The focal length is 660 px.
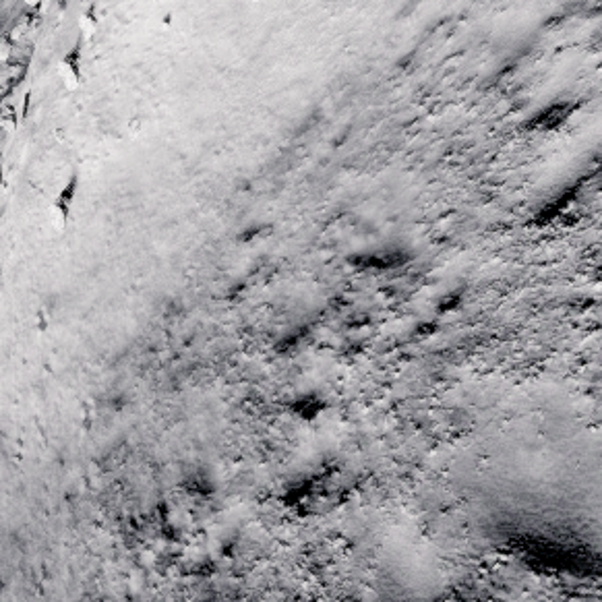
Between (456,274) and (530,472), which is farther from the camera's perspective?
(456,274)

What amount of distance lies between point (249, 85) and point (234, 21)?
6.35 feet

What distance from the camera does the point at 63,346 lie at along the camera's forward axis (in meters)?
15.6

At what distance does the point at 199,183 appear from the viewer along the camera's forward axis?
1335cm

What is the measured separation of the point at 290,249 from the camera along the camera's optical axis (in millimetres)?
9780

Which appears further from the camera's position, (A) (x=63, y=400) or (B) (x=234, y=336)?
(A) (x=63, y=400)

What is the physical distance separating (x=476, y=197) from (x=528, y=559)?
3.79m

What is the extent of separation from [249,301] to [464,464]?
17.5 ft

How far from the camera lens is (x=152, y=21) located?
16.5 meters

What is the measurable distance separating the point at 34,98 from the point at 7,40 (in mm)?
31266

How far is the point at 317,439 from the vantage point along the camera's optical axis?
24.6ft

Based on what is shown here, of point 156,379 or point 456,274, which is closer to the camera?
point 456,274

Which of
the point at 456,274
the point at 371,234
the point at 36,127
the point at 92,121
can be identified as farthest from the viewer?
the point at 36,127

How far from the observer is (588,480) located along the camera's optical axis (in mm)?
4457

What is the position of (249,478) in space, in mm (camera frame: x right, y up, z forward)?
(-614, -2266, 8287)

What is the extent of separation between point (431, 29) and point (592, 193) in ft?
14.1

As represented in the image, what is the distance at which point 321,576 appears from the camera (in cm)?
649

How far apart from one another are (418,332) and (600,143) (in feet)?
8.12

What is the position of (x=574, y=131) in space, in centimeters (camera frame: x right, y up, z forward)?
(256, 156, 606)

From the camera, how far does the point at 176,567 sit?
8.79m

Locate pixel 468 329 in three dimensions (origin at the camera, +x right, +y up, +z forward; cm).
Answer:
(164, -30, 623)

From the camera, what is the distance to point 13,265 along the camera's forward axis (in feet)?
67.4

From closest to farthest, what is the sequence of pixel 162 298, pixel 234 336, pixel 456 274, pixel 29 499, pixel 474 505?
pixel 474 505 → pixel 456 274 → pixel 234 336 → pixel 162 298 → pixel 29 499
